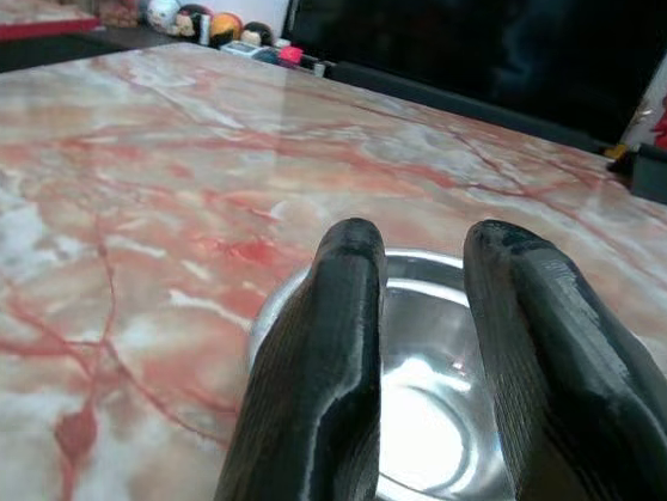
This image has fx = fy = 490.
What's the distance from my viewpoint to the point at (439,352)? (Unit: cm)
22.5 cm
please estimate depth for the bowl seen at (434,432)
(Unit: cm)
20.2 cm
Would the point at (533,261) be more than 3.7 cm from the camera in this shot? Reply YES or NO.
YES
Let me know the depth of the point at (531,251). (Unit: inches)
2.9 in
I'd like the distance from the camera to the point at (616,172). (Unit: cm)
71.2 cm
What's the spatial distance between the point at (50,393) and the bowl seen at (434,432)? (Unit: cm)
15.3 cm
